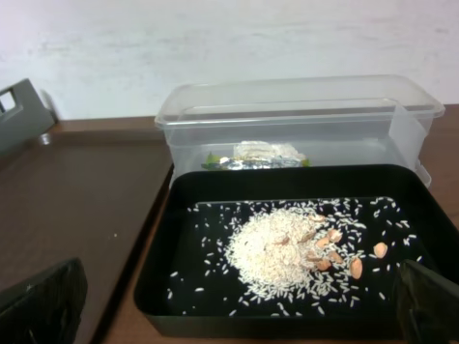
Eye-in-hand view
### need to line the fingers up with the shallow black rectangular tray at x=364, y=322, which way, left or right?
right

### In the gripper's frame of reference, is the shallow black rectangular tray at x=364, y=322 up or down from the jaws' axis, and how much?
down: 11.4 centimetres

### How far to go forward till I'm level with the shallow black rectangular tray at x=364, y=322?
8.4 centimetres

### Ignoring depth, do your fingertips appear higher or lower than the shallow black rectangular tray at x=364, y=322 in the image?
higher

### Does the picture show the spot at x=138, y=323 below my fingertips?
yes

